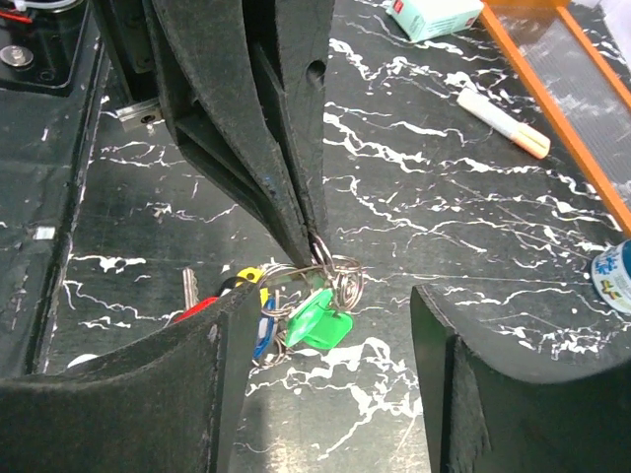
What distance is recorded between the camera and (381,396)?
294mm

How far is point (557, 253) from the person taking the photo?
404 mm

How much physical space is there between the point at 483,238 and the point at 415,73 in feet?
0.68

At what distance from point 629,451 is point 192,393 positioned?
75 millimetres

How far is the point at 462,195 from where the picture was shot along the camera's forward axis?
40.3cm

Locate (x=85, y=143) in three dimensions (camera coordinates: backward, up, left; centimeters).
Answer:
(-32.5, 6.7, 16.6)

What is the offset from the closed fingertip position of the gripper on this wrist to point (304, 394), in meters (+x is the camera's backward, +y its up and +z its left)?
(-0.133, -0.085, 0.013)

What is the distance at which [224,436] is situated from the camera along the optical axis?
0.353 ft

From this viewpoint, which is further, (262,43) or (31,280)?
(31,280)

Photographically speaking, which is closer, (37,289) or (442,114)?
(37,289)

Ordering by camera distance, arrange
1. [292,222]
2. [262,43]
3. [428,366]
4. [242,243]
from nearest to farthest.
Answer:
[428,366], [262,43], [292,222], [242,243]

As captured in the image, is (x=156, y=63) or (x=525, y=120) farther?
(x=525, y=120)

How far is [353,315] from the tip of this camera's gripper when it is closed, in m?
0.17

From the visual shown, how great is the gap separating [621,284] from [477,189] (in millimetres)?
159

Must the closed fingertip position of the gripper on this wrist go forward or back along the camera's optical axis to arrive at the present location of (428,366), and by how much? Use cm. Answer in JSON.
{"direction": "back", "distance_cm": 3.9}

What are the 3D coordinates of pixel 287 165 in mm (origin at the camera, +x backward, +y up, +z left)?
(-157, 26, 10)

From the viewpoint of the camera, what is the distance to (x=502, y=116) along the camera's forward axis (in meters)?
0.46

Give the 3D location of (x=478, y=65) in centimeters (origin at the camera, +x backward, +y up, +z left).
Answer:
(-51.1, 21.1, -20.1)

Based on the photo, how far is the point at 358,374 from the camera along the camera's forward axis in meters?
0.30

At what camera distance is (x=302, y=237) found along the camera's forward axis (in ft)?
0.56

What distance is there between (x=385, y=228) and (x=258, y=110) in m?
0.24

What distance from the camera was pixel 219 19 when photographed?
115 mm

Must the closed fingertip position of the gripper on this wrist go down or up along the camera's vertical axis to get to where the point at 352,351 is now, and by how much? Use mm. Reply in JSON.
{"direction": "down", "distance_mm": 63}

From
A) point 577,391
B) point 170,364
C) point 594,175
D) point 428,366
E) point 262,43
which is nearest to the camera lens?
point 577,391

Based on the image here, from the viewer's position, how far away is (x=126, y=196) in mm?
314

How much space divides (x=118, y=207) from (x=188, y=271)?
6.7 centimetres

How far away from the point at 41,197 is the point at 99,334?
104 millimetres
